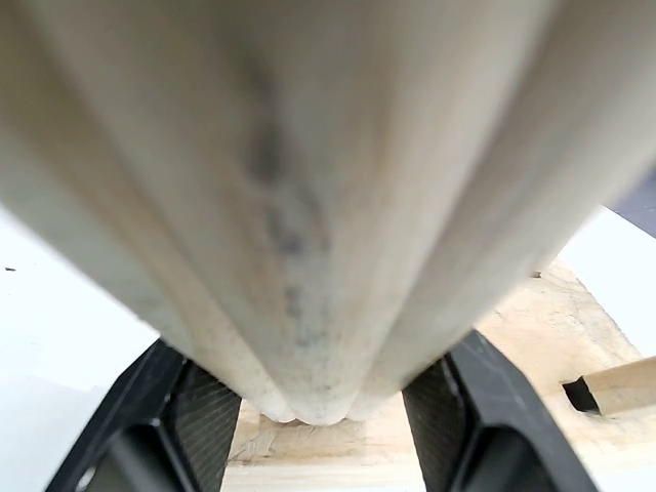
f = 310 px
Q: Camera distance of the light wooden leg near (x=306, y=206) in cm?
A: roughly 3.7 centimetres
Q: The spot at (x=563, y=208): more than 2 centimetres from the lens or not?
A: yes
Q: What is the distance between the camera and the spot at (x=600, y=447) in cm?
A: roughly 12.1 centimetres
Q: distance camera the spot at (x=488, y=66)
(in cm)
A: roughly 3.0 centimetres
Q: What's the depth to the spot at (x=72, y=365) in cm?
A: roughly 13.1 centimetres
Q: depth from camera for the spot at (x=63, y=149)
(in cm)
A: roughly 3.4 centimetres
